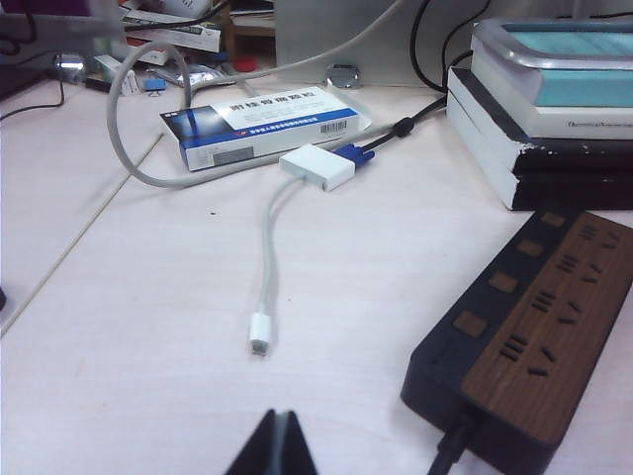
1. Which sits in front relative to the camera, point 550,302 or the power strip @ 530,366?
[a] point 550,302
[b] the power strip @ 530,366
b
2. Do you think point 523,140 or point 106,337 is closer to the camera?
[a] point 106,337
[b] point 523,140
a
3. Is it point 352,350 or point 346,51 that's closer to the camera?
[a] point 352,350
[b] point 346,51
a
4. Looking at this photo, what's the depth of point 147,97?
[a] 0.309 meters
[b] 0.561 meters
b
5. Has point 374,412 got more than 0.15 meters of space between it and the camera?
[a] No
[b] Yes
b
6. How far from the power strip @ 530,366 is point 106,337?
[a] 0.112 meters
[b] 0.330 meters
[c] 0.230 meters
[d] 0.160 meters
c
